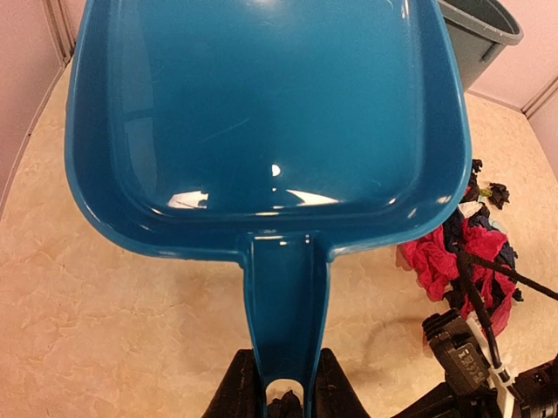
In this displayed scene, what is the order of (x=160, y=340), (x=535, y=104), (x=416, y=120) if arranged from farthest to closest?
(x=535, y=104) > (x=160, y=340) > (x=416, y=120)

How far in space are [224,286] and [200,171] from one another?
25.0 centimetres

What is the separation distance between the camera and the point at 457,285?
1.145 feet

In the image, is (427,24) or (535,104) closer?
(427,24)

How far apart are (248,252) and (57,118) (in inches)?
18.57

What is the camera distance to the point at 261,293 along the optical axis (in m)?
0.076

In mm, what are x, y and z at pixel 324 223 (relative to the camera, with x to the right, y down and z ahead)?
(13, 4, 87)

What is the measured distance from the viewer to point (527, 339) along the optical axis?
0.354 m

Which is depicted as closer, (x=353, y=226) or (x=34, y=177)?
(x=353, y=226)

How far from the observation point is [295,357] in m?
0.077

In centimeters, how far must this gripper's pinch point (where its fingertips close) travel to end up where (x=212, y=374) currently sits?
22.8

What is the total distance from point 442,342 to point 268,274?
126 mm

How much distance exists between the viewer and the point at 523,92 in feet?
2.058

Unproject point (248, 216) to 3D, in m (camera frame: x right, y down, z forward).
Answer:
(-0.009, 0.002, 0.094)

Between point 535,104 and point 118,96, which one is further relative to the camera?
point 535,104

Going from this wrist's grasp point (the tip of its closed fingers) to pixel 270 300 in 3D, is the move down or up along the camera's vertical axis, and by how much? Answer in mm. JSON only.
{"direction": "up", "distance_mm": 27}

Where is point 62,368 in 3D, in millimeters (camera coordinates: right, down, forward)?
(-233, 171, 241)

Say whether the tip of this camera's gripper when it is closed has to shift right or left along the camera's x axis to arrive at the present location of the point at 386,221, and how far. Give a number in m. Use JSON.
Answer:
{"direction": "right", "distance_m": 0.030}

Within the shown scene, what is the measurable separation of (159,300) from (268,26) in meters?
0.290

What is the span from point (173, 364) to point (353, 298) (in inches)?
8.34

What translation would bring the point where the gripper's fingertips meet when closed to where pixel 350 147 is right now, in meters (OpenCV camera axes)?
(0.021, -0.071, 0.001)

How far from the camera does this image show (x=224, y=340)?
296 millimetres

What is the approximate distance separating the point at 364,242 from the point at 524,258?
0.544 metres

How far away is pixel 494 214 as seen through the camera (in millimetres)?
449

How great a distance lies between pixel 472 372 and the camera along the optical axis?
0.135m

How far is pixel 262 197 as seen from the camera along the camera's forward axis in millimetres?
95

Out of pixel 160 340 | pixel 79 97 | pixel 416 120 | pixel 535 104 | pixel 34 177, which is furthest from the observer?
pixel 535 104
